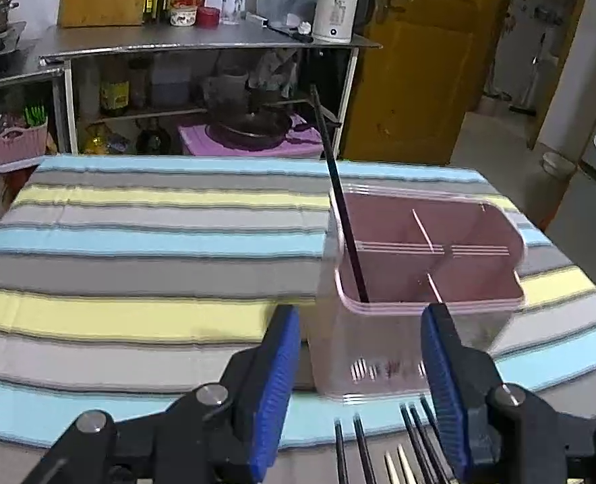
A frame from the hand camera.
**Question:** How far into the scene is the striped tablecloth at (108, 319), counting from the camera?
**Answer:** 13.5 inches

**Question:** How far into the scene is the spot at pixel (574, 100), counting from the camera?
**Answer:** 94.7 inches

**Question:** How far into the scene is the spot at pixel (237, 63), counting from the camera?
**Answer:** 62.2 inches

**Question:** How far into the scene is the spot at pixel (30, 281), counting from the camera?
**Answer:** 14.0 inches

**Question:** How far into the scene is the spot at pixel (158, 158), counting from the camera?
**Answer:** 23.8 inches

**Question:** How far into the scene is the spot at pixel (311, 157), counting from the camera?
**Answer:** 61.7 inches

